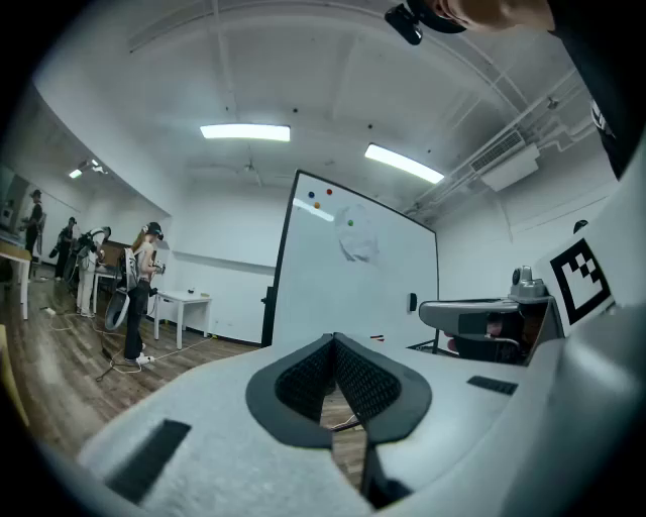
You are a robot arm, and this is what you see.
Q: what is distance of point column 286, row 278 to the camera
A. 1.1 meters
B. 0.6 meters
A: B
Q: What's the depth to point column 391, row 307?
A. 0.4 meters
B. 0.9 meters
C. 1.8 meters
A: B
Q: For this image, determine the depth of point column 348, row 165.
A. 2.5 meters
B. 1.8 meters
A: A
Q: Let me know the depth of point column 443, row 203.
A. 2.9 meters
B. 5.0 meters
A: A
